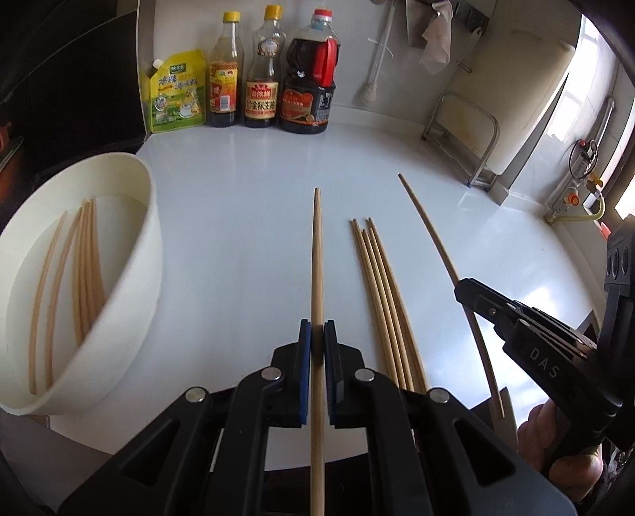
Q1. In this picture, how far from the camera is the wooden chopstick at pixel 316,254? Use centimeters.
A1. 15.7 cm.

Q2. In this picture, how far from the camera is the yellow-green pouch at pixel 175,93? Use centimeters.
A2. 33.8 cm.

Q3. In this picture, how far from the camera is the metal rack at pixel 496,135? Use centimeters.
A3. 32.3 cm.

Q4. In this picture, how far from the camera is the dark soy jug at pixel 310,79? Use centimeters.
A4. 33.7 cm.

